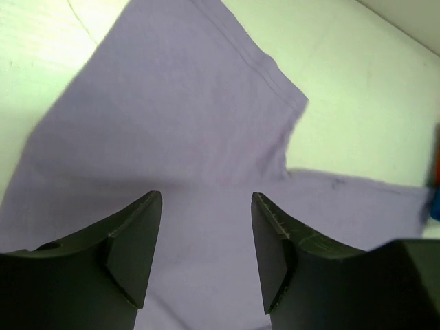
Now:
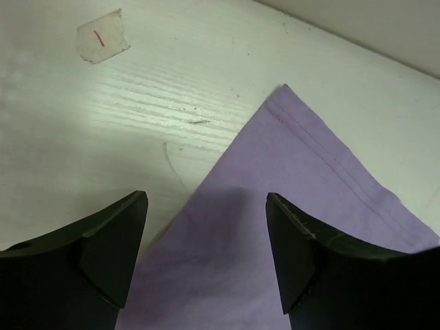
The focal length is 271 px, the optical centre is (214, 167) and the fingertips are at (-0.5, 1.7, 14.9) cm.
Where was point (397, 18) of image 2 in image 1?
out of view
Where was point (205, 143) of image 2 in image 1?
out of view
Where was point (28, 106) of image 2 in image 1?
out of view
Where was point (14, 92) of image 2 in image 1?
out of view
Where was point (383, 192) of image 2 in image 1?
[264, 56]
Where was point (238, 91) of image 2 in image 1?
out of view
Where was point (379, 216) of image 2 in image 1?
[263, 78]
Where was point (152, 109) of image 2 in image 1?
out of view
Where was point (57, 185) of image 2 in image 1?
out of view
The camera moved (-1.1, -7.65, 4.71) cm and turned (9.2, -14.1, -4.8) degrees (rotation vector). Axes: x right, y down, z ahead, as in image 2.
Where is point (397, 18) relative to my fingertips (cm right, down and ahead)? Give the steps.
In image 1: out of view, so can't triangulate
Depth by eye ~ 15.7 cm
Right of the camera ~ 10.8 cm
Down from the camera ~ -8.7 cm
Offset = (right, down, depth) - fingertips = (10.8, -8.7, 15.7) - (-0.5, 1.7, 14.9) = (11.3, -10.4, 0.8) cm
If I closed now, would that point be between the fingertips? no
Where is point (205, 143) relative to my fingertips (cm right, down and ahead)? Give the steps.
In image 1: out of view, so can't triangulate
Depth by eye ~ 16.8 cm
Right of the camera = (x - centre x) * depth / focal length = (205 - 214) * 16.8 / 271 = -0.6 cm
Down from the camera = (y - centre y) * depth / focal length = (143 - 167) * 16.8 / 271 = -1.5 cm
Offset = (right, down, depth) - fingertips = (-0.6, -1.5, 16.8) - (-0.5, 1.7, 14.9) = (-0.1, -3.2, 1.9) cm
If I closed now, would that point be between the fingertips? no
